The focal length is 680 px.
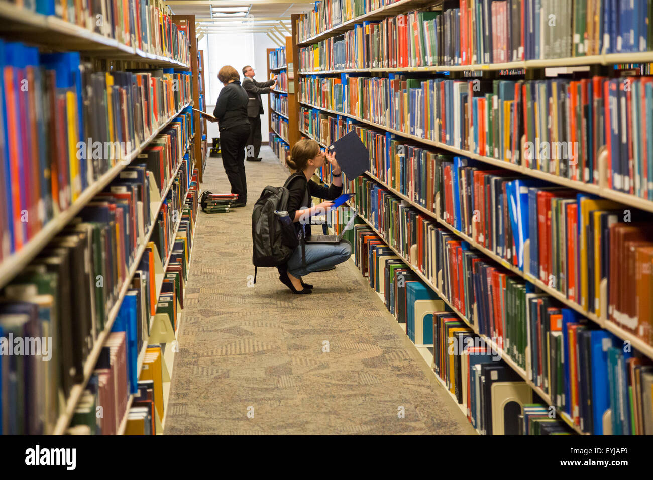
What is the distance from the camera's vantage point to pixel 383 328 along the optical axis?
423cm

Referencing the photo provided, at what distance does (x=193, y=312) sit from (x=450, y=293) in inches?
76.6

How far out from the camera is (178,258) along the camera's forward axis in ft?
15.8

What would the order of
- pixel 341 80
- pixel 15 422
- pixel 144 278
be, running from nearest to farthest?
pixel 15 422, pixel 144 278, pixel 341 80

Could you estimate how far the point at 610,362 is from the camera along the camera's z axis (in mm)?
1914

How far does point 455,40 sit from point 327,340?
184 cm

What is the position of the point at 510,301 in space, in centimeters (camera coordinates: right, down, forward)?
(70, 23, 260)

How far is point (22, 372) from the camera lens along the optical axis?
1.22m

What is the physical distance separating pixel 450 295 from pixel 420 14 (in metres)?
1.53

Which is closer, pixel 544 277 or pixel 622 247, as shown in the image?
pixel 622 247

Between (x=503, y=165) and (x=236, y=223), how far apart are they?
5.33 metres

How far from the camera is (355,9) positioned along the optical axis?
563 centimetres

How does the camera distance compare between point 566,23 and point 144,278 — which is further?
point 144,278

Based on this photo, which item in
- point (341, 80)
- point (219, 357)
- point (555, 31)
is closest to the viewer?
point (555, 31)

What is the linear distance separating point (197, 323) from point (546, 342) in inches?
103

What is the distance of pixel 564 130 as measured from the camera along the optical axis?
6.84 ft

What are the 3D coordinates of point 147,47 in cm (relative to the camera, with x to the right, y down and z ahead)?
(-101, -109, 388)

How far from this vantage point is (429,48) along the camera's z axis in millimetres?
3596

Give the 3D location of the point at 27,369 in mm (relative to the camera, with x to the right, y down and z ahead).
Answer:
(-544, 236, 1243)

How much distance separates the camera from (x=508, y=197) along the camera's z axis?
2527 millimetres

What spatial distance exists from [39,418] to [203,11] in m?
10.0

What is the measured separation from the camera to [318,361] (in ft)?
12.2

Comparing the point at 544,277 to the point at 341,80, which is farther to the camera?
the point at 341,80
